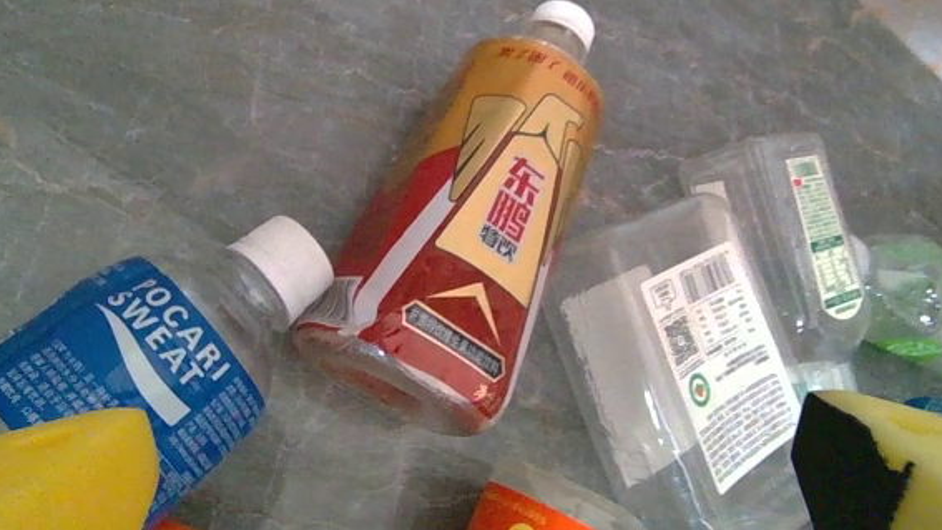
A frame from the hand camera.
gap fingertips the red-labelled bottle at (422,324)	10 cm
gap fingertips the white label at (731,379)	21 cm
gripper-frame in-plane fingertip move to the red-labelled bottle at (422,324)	1 cm to the left, 5 cm down
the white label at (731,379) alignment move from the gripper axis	11 cm to the right, 11 cm down
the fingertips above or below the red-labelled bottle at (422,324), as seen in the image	below
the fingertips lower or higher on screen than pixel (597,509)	higher
